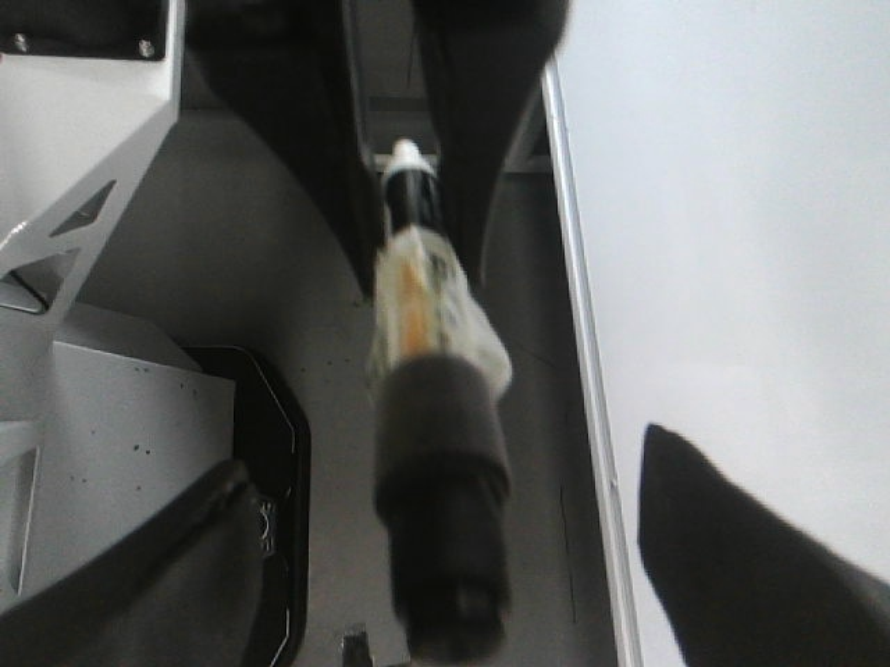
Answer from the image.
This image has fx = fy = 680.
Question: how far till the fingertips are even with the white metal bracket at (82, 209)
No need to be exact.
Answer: approx. 0.34 m

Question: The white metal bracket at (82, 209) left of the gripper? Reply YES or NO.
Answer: YES

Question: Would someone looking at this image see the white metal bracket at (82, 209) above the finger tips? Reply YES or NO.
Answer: YES

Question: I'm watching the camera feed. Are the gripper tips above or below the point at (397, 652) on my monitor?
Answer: above

